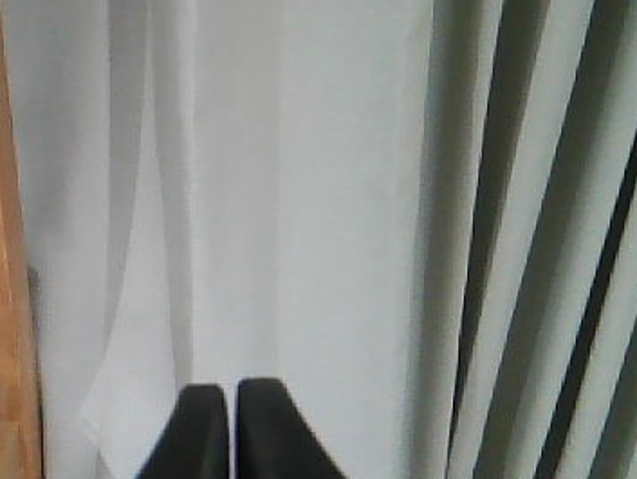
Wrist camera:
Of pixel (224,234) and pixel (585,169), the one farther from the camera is pixel (585,169).
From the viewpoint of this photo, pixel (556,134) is 100.8 centimetres away.
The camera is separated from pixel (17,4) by 82.5 centimetres.
